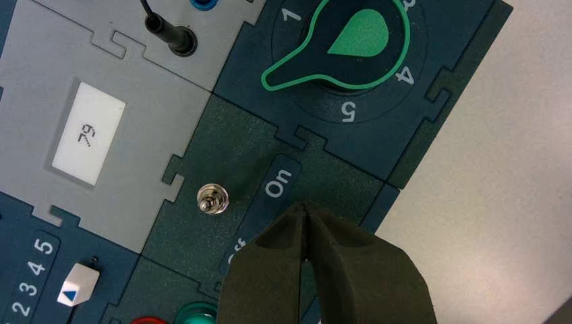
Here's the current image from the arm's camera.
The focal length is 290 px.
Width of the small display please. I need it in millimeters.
26
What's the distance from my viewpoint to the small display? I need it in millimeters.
152
